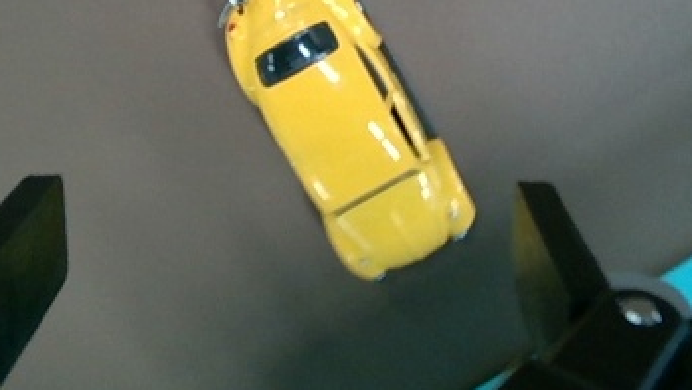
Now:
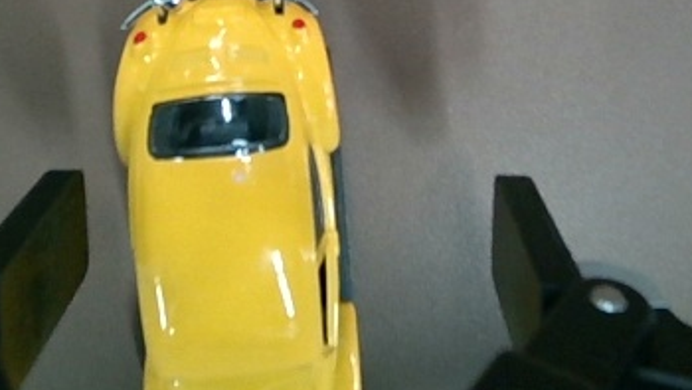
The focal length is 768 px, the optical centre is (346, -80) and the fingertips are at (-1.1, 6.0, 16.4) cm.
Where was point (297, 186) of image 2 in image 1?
[356, 70]
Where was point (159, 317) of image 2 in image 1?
[309, 176]
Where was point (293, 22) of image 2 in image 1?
out of view
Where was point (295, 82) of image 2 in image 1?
[332, 12]
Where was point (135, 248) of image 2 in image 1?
[278, 140]
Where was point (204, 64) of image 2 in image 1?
[274, 24]
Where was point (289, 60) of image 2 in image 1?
[323, 1]
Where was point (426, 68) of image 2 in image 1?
out of view
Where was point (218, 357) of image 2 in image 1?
[354, 183]
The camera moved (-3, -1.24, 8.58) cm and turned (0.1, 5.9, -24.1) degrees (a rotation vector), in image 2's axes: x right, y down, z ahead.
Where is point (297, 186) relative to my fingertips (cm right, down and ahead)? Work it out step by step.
Match in image 1: (356, 70)
Lens distortion: small
Without the rotation = (356, 70) rotated by (-0.1, -5.9, 24.1) degrees = (216, 47)
Shift in y = 47 - 186 = -139 px
Pixels from centre = 47 - (-80) = 127 px
Depth = (focal length × move down - pixels from centre × move ahead) / shift = (768 × (-1.24) - 127 × 8.58) / (-139) = (-952.32 - 1089.66) / (-139) = -2041.98 / (-139) = 14.7 cm
Right of the camera = (x - centre x) × depth / focal length = (297 - 346) × 14.7 / 768 = -0.9 cm
Down from the camera = (y - centre y) × depth / focal length = (186 - (-80)) × 14.7 / 768 = 5.1 cm
Offset = (right, down, depth) - fingertips = (-0.9, 5.1, 14.7) - (-1.1, 6.0, 16.4) = (0.2, -0.9, -1.7) cm
Would the fingertips close on that exact spot? maybe
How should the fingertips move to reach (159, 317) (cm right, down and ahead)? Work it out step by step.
Match in image 1: (309, 176)
Lens distortion: small
Without the rotation = (309, 176) rotated by (-0.1, -5.9, 24.1) degrees = (127, 127)
Shift in y = 127 - 317 = -190 px
Pixels from centre = 127 - (-80) = 207 px
Depth = (focal length × move down - pixels from centre × move ahead) / shift = (768 × (-1.24) - 207 × 8.58) / (-190) = (-952.32 - 1776.06) / (-190) = -2728.38 / (-190) = 14.4 cm
Right of the camera = (x - centre x) × depth / focal length = (159 - 346) × 14.4 / 768 = -3.5 cm
Down from the camera = (y - centre y) × depth / focal length = (317 - (-80)) × 14.4 / 768 = 7.4 cm
Offset = (right, down, depth) - fingertips = (-3.5, 7.4, 14.4) - (-1.1, 6.0, 16.4) = (-2.4, 1.4, -2.0) cm
Would the fingertips close on that exact spot? maybe
